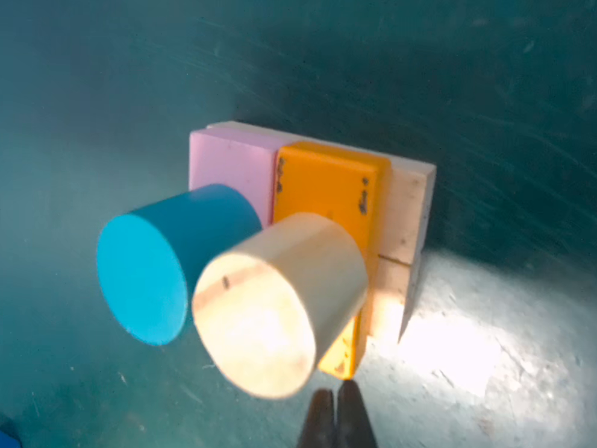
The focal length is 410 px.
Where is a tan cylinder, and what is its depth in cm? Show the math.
Location: (279, 293)
Edge pixels: (219, 255), (335, 340)
Span in the image = sqrt((335 - 219)**2 + (340 - 255)**2) = 144 px
True span ~ 2.8 cm
Depth = focal length * true span / span in the image = 410 * 2.8 / 144 = 8.0 cm
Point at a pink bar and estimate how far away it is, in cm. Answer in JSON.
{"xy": [231, 155], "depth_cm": 11.4}
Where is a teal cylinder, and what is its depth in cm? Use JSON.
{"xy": [158, 243], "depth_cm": 8.8}
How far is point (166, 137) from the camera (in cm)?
16.2
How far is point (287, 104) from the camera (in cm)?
13.5
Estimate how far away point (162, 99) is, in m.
0.159
